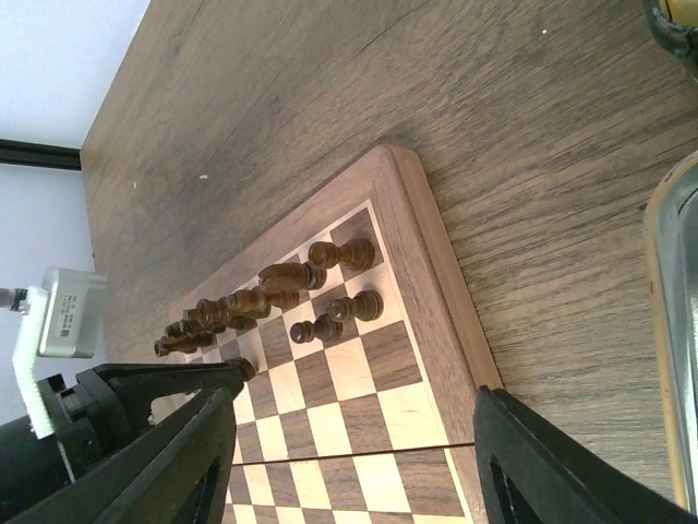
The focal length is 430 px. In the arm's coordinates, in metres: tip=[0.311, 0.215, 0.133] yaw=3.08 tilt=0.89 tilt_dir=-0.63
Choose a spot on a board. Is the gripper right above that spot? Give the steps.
Board: at (382, 392)
Going straight down, the gripper lands at: (558, 343)
Offset right in the image ≈ -0.075 m
Offset up in the image ≈ -0.032 m
Image right, in the arm's axes = (cos(yaw), sin(yaw)) = (cos(3.08), sin(3.08)) = (-0.998, 0.062)
Image up, in the arm's axes = (-sin(yaw), cos(yaw)) = (-0.062, -0.998)
Move = offset right · image right + offset up · image up = -0.075 · (-0.998, 0.062) + (-0.032) · (-0.062, -0.998) = (0.077, 0.027) m
Goal = tip + move = (0.311, 0.215) + (0.077, 0.027) = (0.388, 0.242) m
Distance to move = √(0.077² + 0.027²) = 0.082 m
Lined up (within 0.02 m)? 0.082 ≥ 0.02, so no
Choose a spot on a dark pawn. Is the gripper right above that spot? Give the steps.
Dark pawn: at (325, 330)
Going straight down, the gripper lands at: (558, 343)
Offset right in the image ≈ -0.106 m
Offset up in the image ≈ -0.003 m
Image right, in the arm's axes = (cos(yaw), sin(yaw)) = (cos(3.08), sin(3.08)) = (-0.998, 0.062)
Image up, in the arm's axes = (-sin(yaw), cos(yaw)) = (-0.062, -0.998)
Move = offset right · image right + offset up · image up = -0.106 · (-0.998, 0.062) + (-0.003) · (-0.062, -0.998) = (0.106, -0.004) m
Goal = tip + move = (0.311, 0.215) + (0.106, -0.004) = (0.417, 0.211) m
Distance to move = √(0.106² + (-0.004)²) = 0.106 m
Lined up (within 0.02 m)? 0.106 ≥ 0.02, so no
